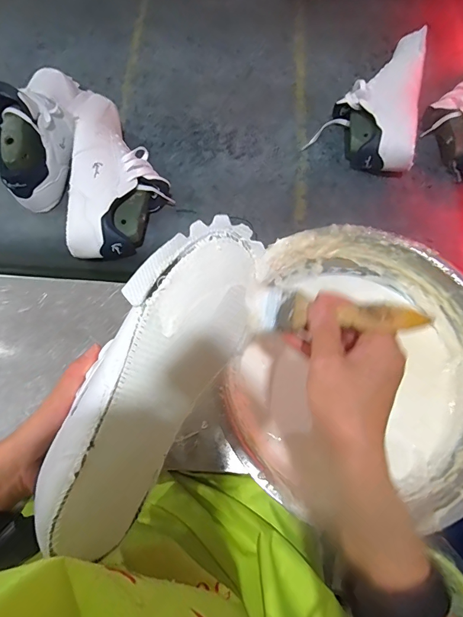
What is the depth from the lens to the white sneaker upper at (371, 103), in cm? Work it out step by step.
Edges: (407, 34), (407, 170)
True size across the line of sight ≈ 23.6 cm
Size in pixels = 170 - 34 = 136 px
Focal length ≈ 380 px
Depth = focal length * true size / size in pixels = 380 * 23.6 / 136 = 65.9 cm
